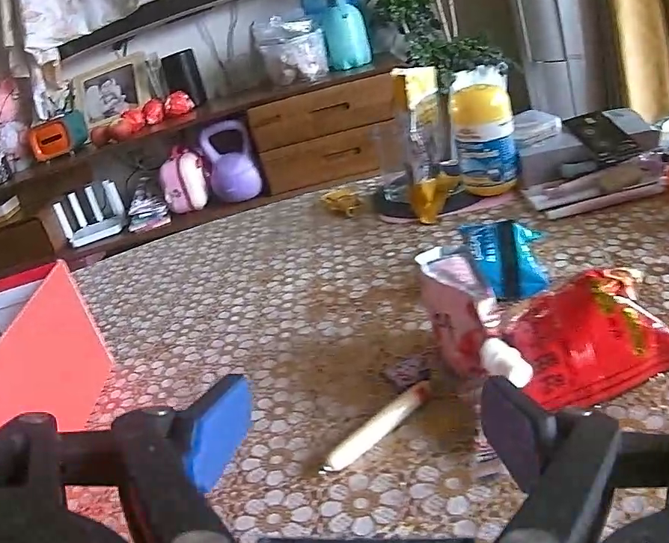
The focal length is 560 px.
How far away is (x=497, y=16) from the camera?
1635 millimetres

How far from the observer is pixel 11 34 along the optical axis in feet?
5.372

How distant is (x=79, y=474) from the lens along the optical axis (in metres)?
0.084

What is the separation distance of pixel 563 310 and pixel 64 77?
2.099 meters

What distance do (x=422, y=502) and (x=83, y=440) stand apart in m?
0.214

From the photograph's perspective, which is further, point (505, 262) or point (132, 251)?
point (132, 251)

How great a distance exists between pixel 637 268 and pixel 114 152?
1687mm

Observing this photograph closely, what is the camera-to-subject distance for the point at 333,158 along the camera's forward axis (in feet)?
5.563

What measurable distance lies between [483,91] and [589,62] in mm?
1214

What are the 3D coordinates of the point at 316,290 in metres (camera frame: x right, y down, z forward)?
(-0.015, 0.017, 0.488)

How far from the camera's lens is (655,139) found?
20.01 inches

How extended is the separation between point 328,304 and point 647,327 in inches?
10.24

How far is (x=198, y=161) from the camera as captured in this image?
1764mm

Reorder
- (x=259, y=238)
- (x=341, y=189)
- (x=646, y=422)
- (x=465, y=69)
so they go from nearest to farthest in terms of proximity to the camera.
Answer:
(x=646, y=422)
(x=259, y=238)
(x=341, y=189)
(x=465, y=69)

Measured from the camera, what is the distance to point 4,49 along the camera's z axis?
1.784 metres

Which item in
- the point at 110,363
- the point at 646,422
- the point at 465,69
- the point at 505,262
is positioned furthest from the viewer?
the point at 465,69

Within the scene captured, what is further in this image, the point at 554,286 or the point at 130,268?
the point at 130,268

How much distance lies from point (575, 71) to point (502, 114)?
120.3 centimetres

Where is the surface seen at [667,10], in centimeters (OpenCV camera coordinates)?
(93.3, -73.9, 124.7)

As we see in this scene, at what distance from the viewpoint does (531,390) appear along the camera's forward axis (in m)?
0.276

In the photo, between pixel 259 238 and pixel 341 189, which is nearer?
pixel 259 238

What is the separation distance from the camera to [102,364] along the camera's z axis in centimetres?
44.2

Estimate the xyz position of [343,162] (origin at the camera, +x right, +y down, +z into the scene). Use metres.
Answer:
(0.025, -0.334, 1.699)
